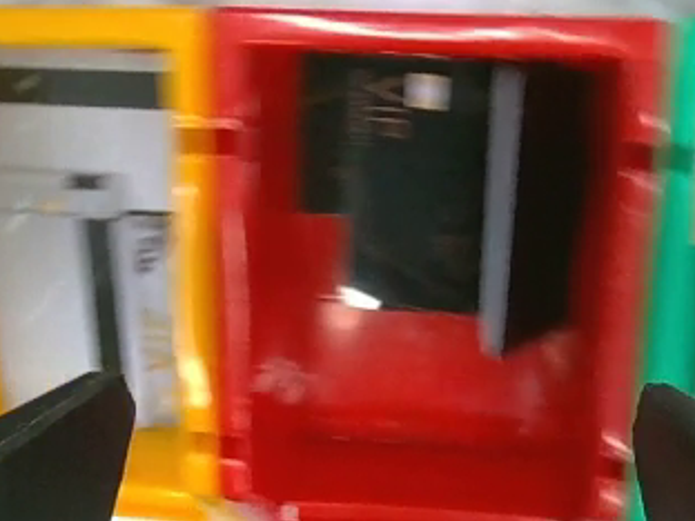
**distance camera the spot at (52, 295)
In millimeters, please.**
about 328 mm

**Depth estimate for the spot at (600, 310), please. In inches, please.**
about 9.7 in

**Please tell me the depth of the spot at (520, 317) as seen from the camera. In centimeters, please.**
about 27.6 cm

